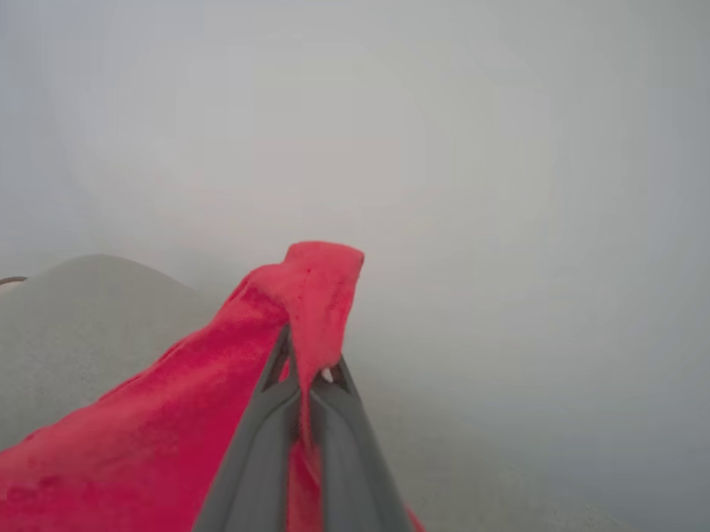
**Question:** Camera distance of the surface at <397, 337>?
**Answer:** 53.6 cm

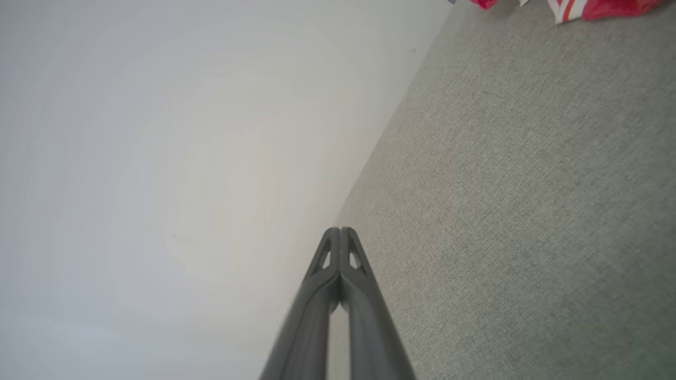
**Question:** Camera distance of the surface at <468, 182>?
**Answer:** 19.6 cm

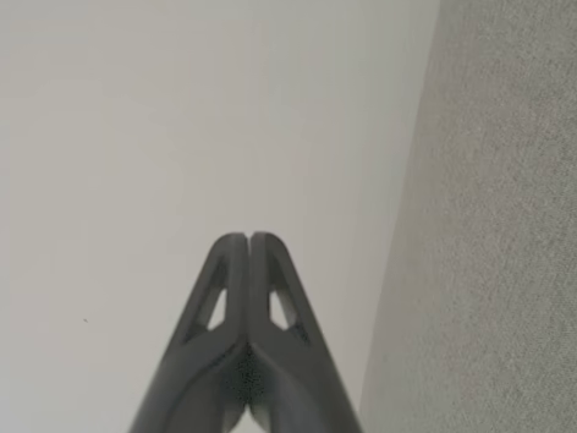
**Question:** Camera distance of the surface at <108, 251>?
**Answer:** 62.0 cm

